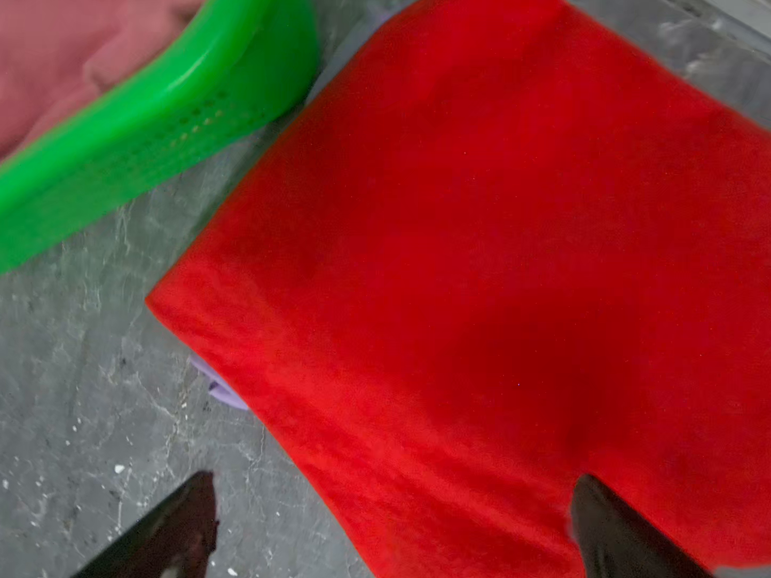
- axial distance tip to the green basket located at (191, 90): 6.3 cm
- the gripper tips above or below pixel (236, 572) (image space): above
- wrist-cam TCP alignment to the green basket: left: 6.2 cm, up: 8.7 cm
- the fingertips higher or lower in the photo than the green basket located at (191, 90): lower
